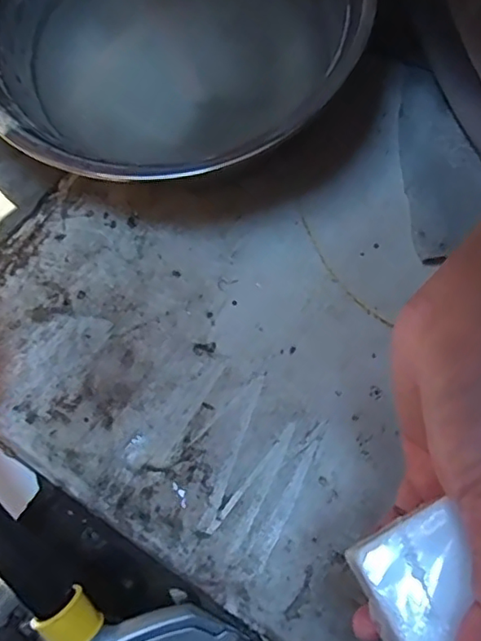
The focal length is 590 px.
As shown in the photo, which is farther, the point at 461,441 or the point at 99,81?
the point at 99,81

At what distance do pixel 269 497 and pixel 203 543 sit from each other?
4.2cm

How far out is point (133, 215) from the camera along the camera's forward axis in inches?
15.00

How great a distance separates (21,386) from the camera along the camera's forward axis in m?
0.359

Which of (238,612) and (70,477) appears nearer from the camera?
(238,612)

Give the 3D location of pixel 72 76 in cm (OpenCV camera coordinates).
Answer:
(-10.4, -15.4, 38.9)

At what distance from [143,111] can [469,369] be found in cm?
28.9

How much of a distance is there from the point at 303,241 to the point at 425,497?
0.183m

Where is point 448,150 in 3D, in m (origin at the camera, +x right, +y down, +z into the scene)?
(0.131, -0.107, 0.361)

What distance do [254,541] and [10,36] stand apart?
0.326m

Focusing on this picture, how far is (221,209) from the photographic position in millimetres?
377

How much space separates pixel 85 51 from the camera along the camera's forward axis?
1.290 feet

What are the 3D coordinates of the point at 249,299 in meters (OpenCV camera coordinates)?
(0.006, -0.012, 0.356)

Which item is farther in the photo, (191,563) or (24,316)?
(24,316)

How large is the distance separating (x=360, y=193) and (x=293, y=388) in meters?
0.130

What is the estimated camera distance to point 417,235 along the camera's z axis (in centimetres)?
34.6

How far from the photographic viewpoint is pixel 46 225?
1.268 ft

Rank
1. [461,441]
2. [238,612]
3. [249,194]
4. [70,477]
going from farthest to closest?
[249,194] > [70,477] > [238,612] > [461,441]

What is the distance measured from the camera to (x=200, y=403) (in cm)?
34.2

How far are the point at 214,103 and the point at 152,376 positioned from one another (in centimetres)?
17.6

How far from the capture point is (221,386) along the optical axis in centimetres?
34.2

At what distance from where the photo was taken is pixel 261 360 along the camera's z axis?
1.128 ft

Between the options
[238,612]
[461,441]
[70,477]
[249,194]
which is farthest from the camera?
[249,194]
